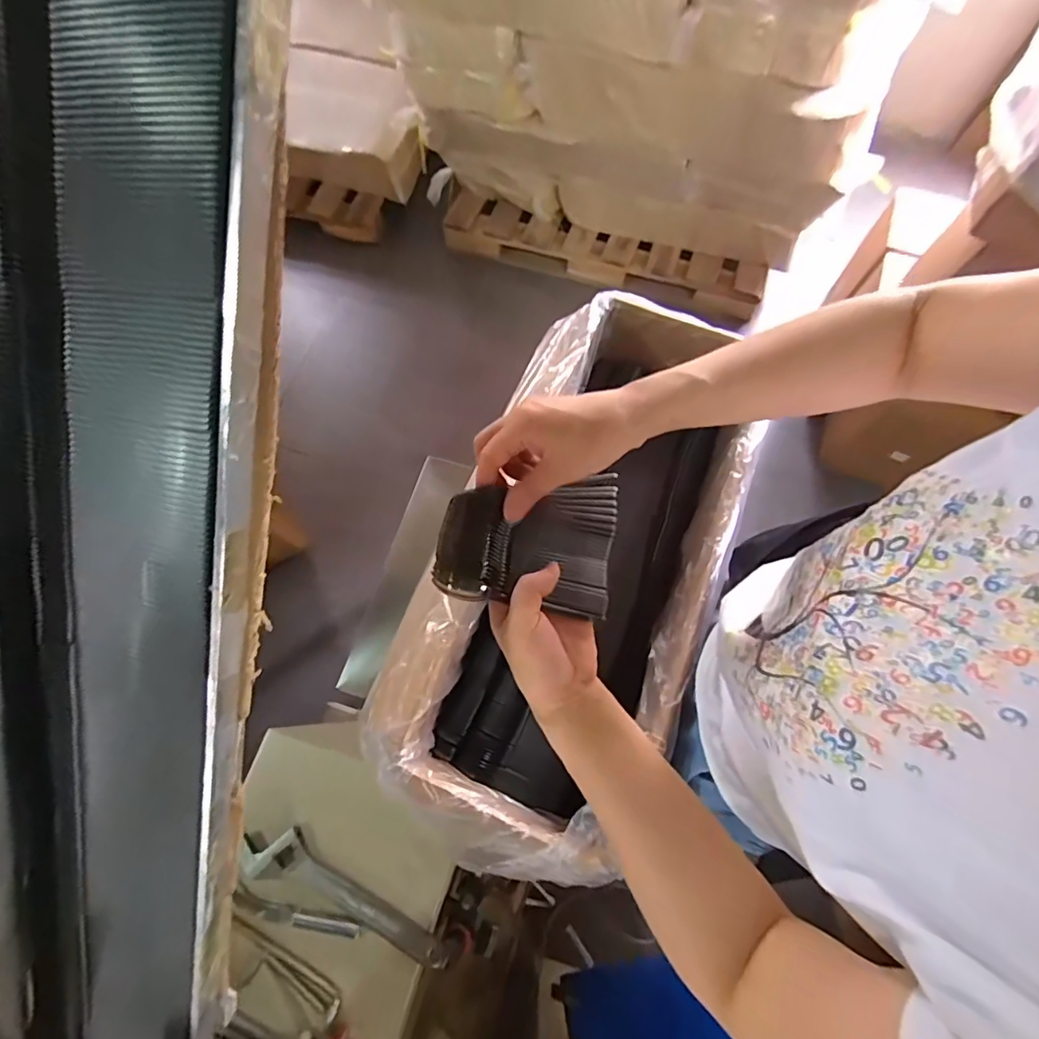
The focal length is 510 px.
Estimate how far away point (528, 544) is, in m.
0.376
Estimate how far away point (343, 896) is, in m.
0.631
